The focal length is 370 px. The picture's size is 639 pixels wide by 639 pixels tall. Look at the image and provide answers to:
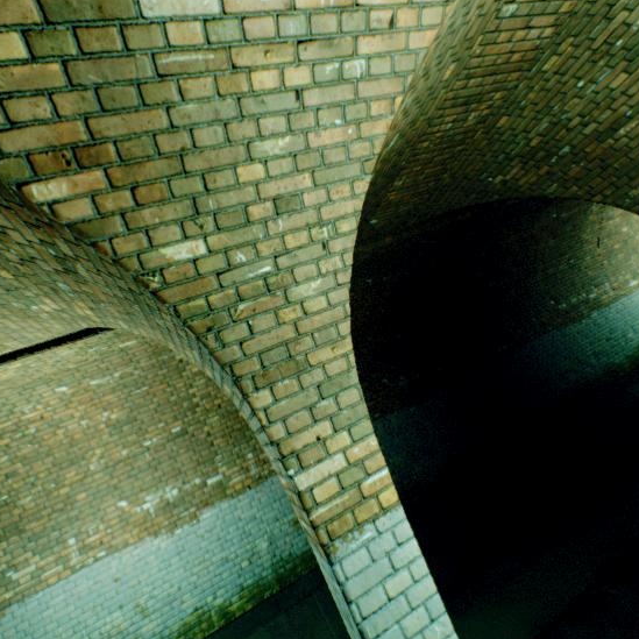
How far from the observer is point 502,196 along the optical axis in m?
4.90

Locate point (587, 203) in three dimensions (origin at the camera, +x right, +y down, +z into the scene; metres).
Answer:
(6.34, -2.77, 8.85)

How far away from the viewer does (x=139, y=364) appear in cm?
544

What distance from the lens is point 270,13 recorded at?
154 centimetres

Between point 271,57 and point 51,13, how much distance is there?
81cm

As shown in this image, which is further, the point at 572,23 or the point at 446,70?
the point at 572,23

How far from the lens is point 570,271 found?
9603 millimetres

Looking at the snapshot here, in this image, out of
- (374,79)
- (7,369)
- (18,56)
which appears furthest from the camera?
(7,369)

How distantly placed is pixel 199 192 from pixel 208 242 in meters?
0.23

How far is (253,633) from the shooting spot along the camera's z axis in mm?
5590

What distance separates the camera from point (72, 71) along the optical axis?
4.43 feet

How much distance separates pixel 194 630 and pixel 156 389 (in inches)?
143

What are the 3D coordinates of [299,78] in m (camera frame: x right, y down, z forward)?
(-0.09, -1.13, 1.73)

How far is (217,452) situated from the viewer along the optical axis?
21.0 ft

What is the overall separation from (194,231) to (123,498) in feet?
19.0

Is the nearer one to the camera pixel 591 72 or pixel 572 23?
pixel 572 23

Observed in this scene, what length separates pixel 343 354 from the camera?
2124 millimetres

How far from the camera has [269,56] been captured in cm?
163

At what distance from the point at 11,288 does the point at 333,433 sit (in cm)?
248

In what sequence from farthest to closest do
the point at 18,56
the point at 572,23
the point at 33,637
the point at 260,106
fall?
the point at 33,637
the point at 572,23
the point at 260,106
the point at 18,56

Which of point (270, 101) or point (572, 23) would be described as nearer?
point (270, 101)

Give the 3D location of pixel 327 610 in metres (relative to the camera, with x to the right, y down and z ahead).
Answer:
(0.12, 4.35, 5.64)

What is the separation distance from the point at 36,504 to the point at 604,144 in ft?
28.5
